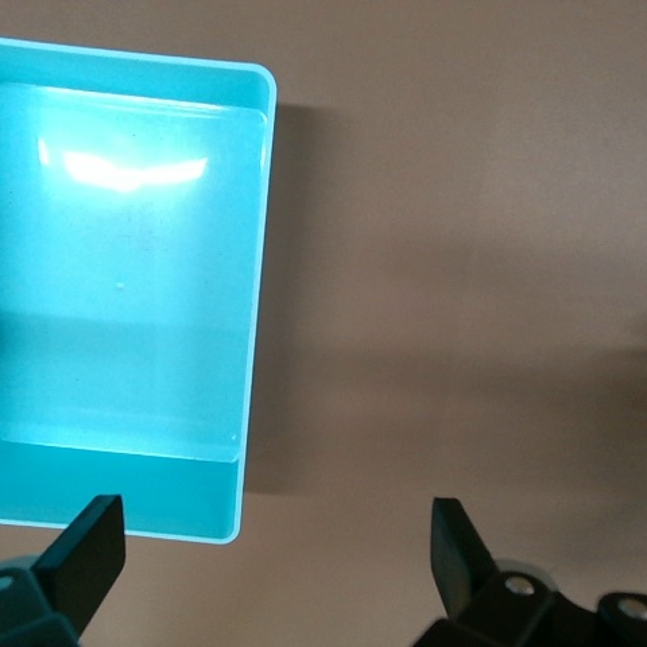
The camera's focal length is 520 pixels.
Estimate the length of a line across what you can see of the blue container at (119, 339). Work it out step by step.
True size ~ 32.4 cm
Edge pixels: (35, 524), (77, 49)
Apparent size = sqrt((77 - 35)**2 + (524 - 49)**2) = 477 px
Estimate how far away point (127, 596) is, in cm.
50.9
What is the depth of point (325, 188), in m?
0.414
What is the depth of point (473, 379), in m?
0.456
